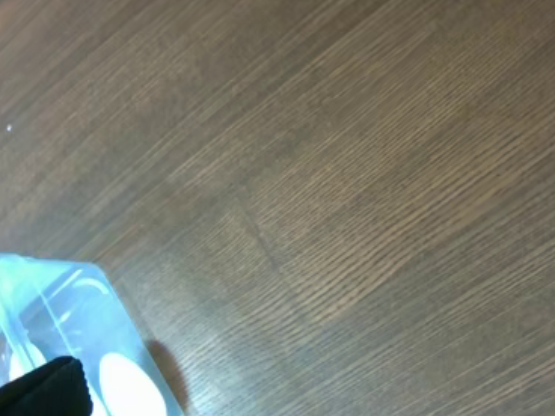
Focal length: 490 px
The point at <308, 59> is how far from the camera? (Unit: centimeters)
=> Approximately 31.7 cm
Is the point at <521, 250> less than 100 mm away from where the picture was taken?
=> No
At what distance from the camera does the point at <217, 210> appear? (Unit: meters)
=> Approximately 0.330 m
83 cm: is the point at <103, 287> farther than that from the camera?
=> No
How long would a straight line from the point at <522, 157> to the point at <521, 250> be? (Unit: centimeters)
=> Approximately 5.1 cm
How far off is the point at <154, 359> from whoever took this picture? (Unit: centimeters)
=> Approximately 33.6 cm
